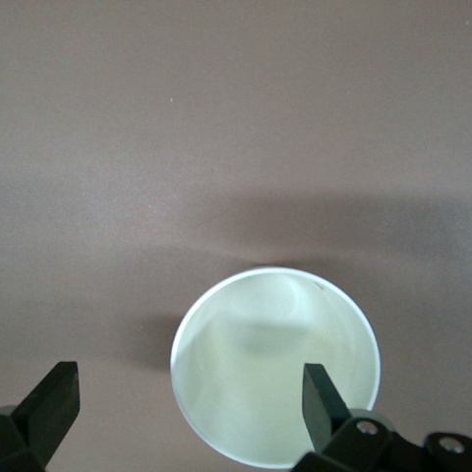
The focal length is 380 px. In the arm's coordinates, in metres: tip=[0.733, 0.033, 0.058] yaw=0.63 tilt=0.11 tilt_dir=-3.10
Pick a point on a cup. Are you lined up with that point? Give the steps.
Cup: at (245, 341)
Going straight down, the gripper lands at: (190, 384)
Error right in the picture ≈ 0.023 m
Error up in the picture ≈ 0.002 m
Picture right, in the arm's axes = (cos(yaw), sin(yaw)) = (cos(0.63), sin(0.63)) = (0.808, 0.589)
Picture up, in the arm's axes = (-sin(yaw), cos(yaw)) = (-0.589, 0.808)
Move = error right · picture right + error up · picture up = 0.023 · (0.808, 0.589) + 0.002 · (-0.589, 0.808) = (0.017, 0.015) m
New position = tip + move = (0.733, 0.033) + (0.017, 0.015) = (0.750, 0.048) m
Distance to move = √(0.017² + 0.015²) = 0.023 m
Lined up (within 0.02 m)? 0.023 ≥ 0.02, so no
